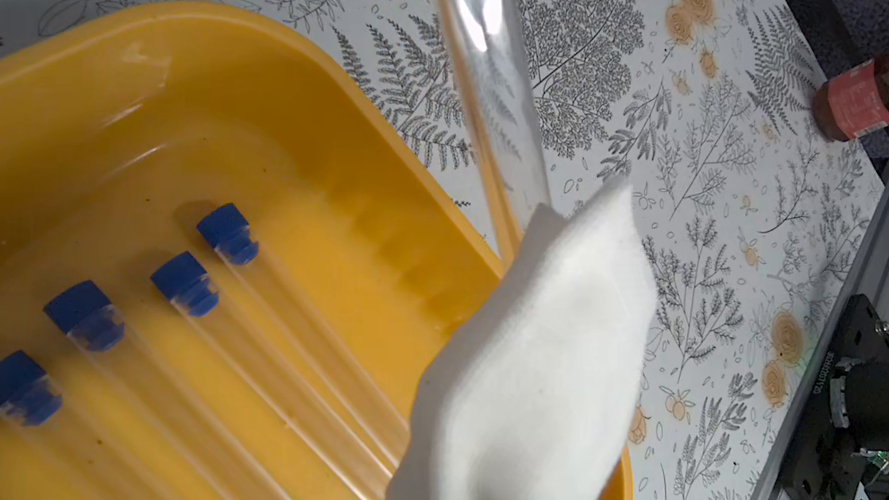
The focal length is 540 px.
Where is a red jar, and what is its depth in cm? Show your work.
Pixel: (873, 98)
Endpoints: (864, 63), (886, 126)
Size in pixels = √((886 - 864)² + (126 - 63)²) = 67 px
Physical size ≈ 5.5 cm
Distance = focal length × physical size / size in pixels = 540 × 5.5 / 67 = 44.3 cm
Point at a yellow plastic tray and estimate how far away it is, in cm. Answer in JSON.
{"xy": [41, 177], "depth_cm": 17.1}
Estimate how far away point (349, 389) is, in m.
0.225
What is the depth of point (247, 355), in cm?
20.6
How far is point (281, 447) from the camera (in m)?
0.206
